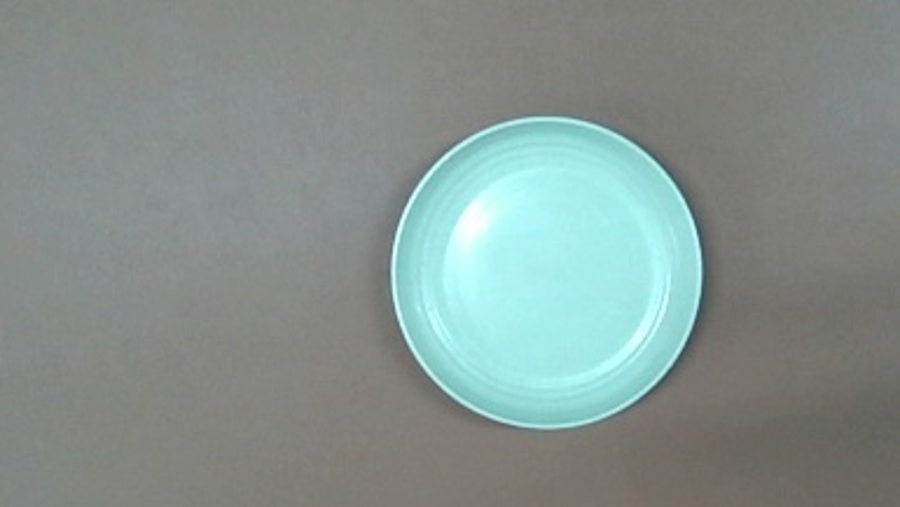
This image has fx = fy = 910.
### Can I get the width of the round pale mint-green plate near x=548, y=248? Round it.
20 cm

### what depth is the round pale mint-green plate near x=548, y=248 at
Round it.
60 cm

